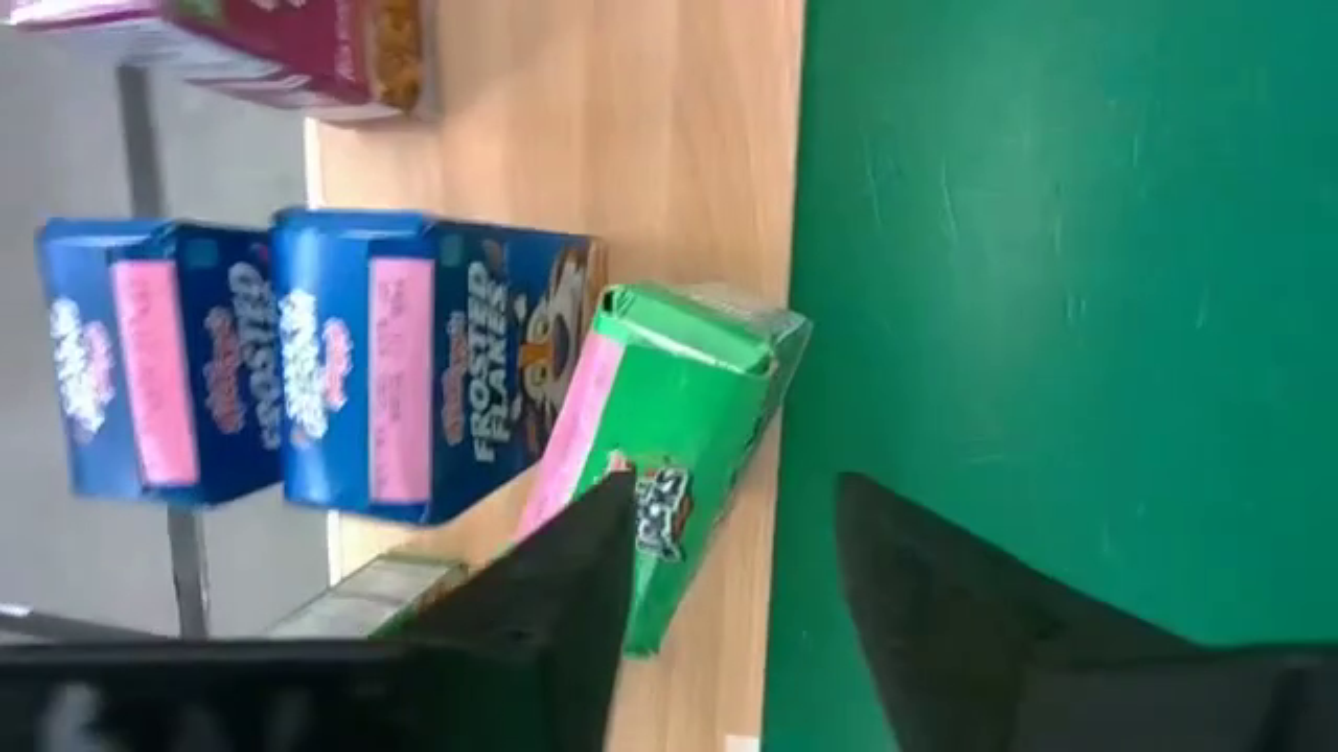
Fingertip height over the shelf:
5.8 inches
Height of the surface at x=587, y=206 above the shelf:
0.0 inches
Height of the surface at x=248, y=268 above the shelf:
3.8 inches
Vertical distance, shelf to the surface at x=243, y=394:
4.1 inches
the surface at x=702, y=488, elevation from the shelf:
4.9 inches
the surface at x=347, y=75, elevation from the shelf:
2.1 inches
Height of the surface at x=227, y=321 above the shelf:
4.1 inches
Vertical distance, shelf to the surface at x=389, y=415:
4.8 inches
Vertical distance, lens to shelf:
9.9 inches
